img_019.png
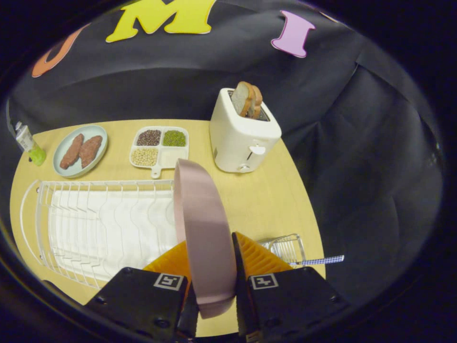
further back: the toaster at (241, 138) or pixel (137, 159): Pixel (137, 159).
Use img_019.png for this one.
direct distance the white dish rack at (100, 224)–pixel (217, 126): 40.6 cm.
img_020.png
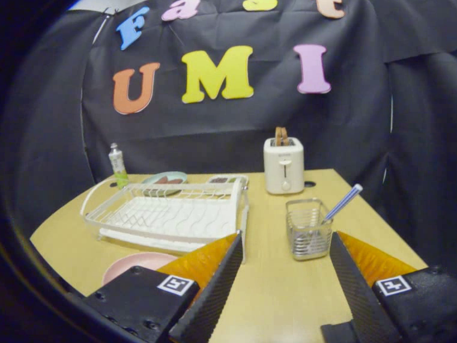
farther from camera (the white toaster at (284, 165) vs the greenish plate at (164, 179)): The greenish plate.
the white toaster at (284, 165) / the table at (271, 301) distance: 42.3 cm.
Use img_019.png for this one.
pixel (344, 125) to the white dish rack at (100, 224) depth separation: 35.5 cm.
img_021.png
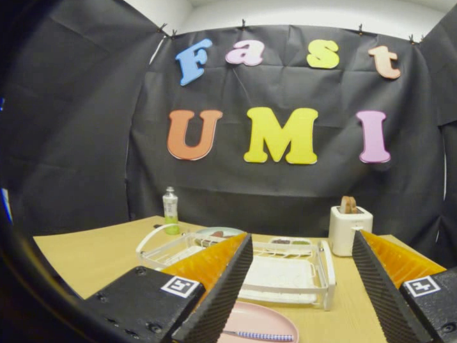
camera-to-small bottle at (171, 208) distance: 74.3 cm.
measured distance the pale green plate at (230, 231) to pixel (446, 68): 143.9 cm.
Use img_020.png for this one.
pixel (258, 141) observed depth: 87.2 cm.
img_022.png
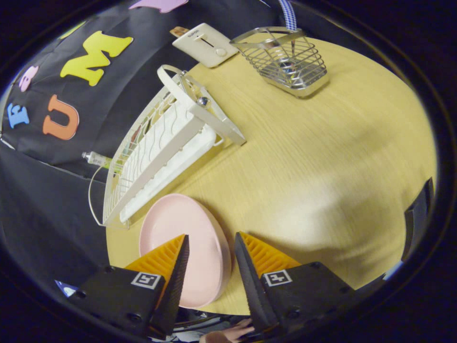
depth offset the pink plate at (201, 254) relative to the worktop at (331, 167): 4.3 cm.
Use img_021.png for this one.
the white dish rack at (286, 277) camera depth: 40.8 cm.
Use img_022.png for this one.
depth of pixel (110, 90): 45.8 cm.
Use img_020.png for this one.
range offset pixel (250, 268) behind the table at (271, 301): 8.0 cm.
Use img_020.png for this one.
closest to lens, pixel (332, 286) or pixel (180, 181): Pixel (332, 286).
